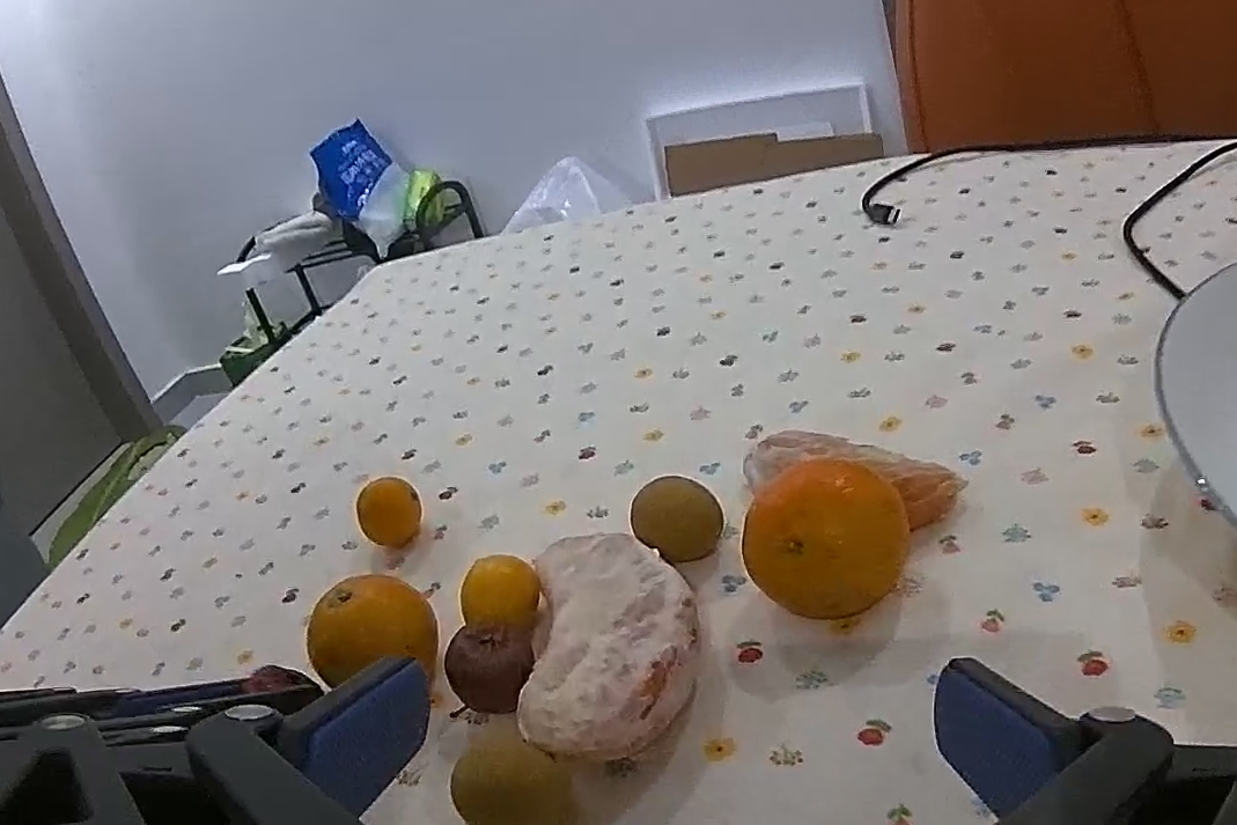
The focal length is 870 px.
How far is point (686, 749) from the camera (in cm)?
20.2
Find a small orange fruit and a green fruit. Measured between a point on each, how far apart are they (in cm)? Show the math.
Small orange fruit: at (830, 531), depth ≈ 20.7 cm
Green fruit: at (676, 515), depth ≈ 25.2 cm
Gap in the image plane ≈ 3.7 cm
Depth gap = 25.2 − 20.7 = 4.5 cm
Total distance = √(gap in the image plane² + depth gap²) = √(3.7² + 4.5²) = 5.8 cm
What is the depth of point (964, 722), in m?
0.120
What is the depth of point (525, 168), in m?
1.848
